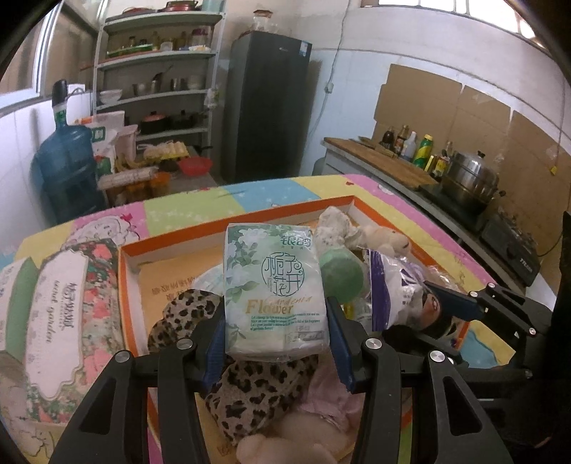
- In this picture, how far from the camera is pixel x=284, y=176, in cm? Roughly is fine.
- About 215 cm.
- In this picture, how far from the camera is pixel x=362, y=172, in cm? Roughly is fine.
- About 95 cm.
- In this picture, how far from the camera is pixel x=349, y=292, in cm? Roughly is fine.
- About 12 cm.
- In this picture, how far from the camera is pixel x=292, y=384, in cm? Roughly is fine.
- About 10 cm.
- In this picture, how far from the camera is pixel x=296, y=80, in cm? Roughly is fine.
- About 148 cm.
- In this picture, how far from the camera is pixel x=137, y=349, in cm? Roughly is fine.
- About 11 cm.
